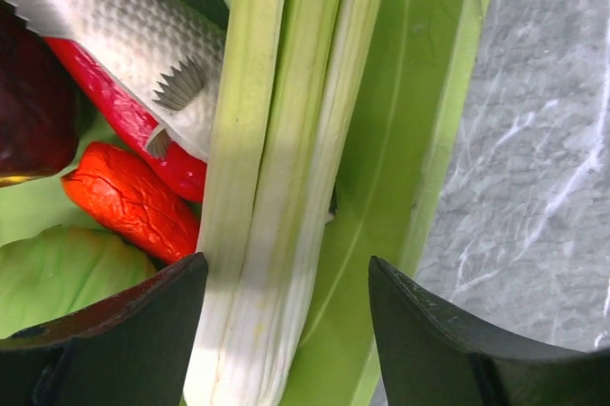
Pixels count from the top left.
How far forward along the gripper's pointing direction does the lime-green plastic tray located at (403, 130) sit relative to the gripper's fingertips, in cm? Roughly 4.8 cm.
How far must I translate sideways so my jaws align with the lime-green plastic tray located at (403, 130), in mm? Maybe 47 mm right.
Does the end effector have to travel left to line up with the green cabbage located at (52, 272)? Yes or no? yes
